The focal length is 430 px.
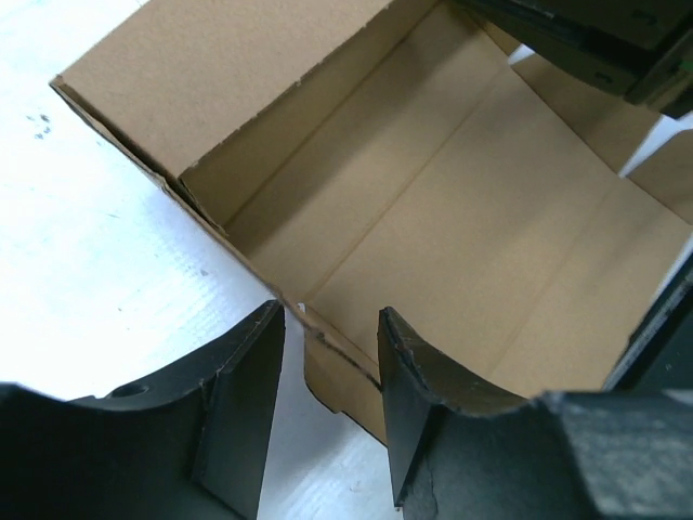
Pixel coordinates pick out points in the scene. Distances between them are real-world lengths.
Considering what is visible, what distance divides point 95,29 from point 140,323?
133 mm

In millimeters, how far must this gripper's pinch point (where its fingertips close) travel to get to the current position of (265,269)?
51

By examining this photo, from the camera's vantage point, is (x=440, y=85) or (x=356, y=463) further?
(x=440, y=85)

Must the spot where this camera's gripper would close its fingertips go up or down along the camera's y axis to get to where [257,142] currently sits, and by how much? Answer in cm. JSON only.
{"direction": "up", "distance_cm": 6.7}

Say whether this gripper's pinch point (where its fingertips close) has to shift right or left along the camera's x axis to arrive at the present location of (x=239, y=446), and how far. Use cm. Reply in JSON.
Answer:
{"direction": "left", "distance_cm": 1.8}

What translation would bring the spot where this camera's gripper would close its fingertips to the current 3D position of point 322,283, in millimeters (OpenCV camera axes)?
(-5, -9, 44)

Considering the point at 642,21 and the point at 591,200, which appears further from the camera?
the point at 591,200

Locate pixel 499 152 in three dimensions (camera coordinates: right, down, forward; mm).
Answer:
(84, -60, 228)

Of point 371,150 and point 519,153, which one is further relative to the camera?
point 519,153

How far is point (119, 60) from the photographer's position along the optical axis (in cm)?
11.0

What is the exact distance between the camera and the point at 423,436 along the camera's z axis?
0.207ft

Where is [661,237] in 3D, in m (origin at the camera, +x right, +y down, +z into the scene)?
(0.185, -0.016, 0.246)

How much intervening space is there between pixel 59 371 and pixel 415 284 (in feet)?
0.505

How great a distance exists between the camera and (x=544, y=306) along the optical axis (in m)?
0.221

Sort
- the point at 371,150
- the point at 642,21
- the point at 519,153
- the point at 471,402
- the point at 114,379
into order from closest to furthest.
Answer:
the point at 471,402, the point at 642,21, the point at 114,379, the point at 371,150, the point at 519,153

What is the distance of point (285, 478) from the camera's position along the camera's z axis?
0.177 metres

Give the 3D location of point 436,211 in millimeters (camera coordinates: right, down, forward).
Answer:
(46, -27, 213)

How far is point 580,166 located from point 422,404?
0.740ft

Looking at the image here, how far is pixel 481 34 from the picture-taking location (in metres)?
0.238

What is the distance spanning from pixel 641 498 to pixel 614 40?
0.163m

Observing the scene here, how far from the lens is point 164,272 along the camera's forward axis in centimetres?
17.9

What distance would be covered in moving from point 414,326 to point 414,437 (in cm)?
13.2

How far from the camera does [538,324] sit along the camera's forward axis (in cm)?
21.8

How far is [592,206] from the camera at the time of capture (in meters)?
0.237

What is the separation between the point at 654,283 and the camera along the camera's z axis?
0.240m

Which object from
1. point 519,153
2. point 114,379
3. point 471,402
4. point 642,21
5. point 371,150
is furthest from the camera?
point 519,153

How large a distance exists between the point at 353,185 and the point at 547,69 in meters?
0.127
